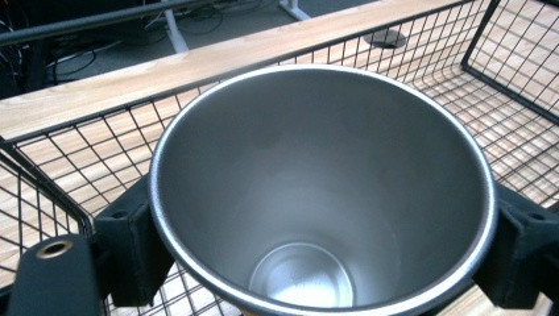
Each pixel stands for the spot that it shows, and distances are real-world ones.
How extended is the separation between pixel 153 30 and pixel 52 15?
0.465 meters

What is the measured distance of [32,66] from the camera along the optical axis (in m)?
1.265

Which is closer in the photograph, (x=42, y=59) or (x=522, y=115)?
(x=522, y=115)

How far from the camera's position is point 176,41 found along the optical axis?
150.7cm

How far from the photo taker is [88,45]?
156.2 centimetres

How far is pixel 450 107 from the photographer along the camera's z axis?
0.256 metres

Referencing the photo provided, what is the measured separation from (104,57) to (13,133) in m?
1.513

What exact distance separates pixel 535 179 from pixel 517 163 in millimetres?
15

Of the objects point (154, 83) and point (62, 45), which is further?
point (62, 45)

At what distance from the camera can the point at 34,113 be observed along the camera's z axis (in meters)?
0.257

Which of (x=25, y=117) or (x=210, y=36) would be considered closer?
(x=25, y=117)

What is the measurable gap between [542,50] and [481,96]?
0.130m

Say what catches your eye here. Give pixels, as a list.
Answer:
- wire basket (521, 92)

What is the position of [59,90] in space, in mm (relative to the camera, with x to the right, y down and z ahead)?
(-216, -67, 279)

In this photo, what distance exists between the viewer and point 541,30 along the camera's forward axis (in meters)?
0.344

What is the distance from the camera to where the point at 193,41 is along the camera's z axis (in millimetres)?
1566

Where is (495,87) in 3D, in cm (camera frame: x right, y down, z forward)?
(20.6, -6.8, 27.2)

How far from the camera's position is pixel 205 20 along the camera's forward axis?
1725mm
